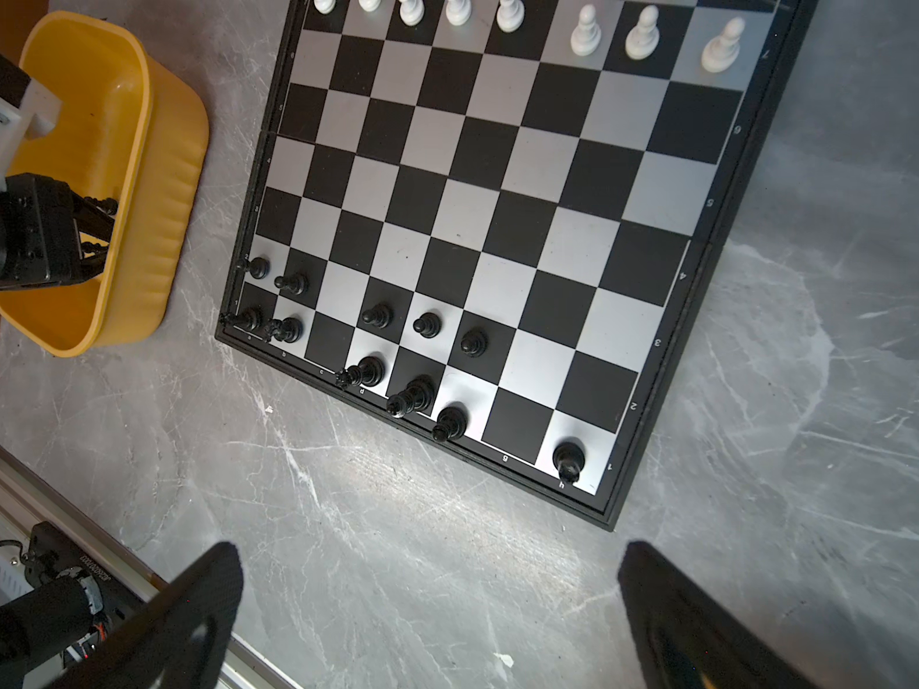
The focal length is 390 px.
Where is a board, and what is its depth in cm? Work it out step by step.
Location: (490, 180)
Edge pixels: (270, 94), (713, 265)
Size in pixels = √((713 − 270)² + (265 − 94)²) = 475 px
Actual size ≈ 31.6 cm
Distance from the camera = focal length × actual size ÷ size in pixels = 390 × 31.6 ÷ 475 = 25.9 cm
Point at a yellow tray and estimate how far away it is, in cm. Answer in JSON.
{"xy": [102, 151], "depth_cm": 39.2}
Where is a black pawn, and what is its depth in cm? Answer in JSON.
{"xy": [428, 323], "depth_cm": 24.3}
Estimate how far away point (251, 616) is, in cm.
34.6
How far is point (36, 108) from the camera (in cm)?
27.6
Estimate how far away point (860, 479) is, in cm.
20.4
